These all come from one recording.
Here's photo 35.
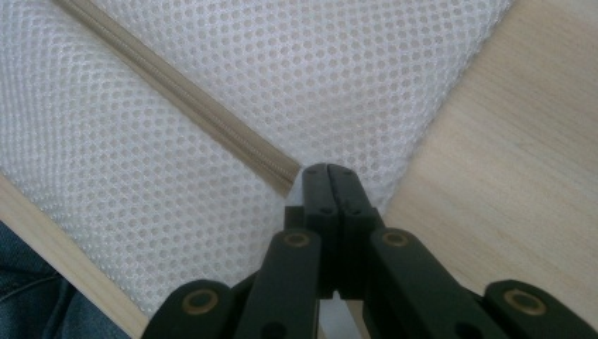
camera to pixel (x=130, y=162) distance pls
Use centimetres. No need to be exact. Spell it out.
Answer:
Ten centimetres
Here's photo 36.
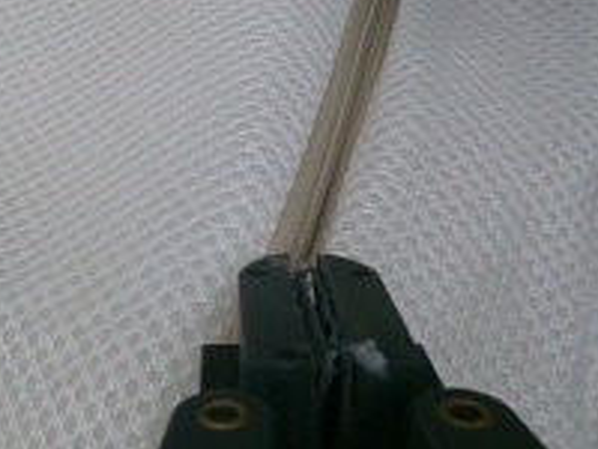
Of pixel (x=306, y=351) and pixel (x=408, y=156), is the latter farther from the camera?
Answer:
Yes
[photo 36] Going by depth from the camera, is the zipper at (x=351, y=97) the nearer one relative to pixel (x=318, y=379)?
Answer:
No
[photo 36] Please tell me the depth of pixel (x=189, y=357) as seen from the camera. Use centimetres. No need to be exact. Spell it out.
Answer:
Twelve centimetres
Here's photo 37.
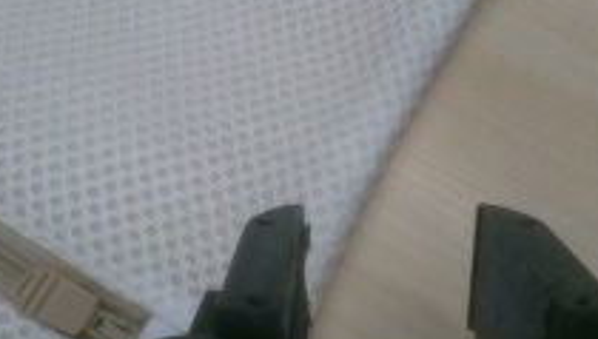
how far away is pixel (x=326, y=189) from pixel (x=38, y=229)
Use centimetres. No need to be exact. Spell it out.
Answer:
Six centimetres
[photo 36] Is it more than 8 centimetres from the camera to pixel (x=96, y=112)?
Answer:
Yes
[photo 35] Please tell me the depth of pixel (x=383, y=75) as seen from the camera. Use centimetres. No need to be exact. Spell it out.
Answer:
Ten centimetres
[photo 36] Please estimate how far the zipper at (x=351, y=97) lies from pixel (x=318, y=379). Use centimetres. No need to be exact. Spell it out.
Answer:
Ten centimetres
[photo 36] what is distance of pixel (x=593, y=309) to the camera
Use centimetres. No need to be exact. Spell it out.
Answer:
Fifteen centimetres
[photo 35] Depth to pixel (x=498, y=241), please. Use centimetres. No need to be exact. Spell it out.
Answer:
Eleven centimetres
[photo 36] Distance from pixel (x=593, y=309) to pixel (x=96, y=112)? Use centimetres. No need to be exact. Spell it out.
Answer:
Thirteen centimetres
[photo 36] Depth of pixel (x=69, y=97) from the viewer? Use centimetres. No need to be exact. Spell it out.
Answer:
Seventeen centimetres
